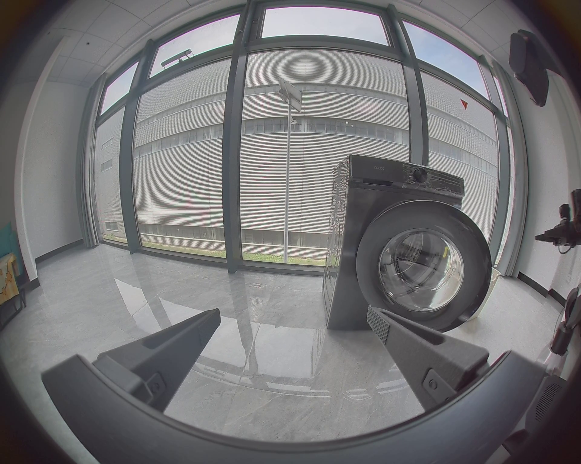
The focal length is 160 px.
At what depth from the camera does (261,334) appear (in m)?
0.700

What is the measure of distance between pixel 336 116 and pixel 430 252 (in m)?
1.120

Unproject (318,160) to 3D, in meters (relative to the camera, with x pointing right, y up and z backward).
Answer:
(0.222, 0.541, -1.124)

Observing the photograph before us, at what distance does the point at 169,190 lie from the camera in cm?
130.6

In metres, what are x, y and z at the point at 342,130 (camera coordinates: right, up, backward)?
(0.404, 0.773, -1.045)

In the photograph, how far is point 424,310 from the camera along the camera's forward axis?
0.644 m

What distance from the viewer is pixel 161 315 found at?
0.705 meters

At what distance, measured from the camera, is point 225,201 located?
1.124 meters

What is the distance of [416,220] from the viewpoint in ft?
1.768

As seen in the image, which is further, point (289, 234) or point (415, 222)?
point (289, 234)

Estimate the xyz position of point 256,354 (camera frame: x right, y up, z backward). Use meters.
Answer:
(-0.149, -0.554, -0.589)

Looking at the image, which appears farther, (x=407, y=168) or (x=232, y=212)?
(x=232, y=212)

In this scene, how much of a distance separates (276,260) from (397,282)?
0.974 meters

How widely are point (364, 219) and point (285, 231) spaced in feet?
2.643

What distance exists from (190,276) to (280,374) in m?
1.048

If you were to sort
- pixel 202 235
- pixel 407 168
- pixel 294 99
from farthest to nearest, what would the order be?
pixel 202 235
pixel 294 99
pixel 407 168

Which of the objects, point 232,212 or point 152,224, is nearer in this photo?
point 232,212

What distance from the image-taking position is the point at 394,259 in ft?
1.991

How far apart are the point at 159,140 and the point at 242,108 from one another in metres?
0.957

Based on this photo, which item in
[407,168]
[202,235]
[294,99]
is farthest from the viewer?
[202,235]

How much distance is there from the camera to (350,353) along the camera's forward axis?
1.930 ft

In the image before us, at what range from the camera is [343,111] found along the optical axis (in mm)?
998

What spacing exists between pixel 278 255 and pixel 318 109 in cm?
124.6
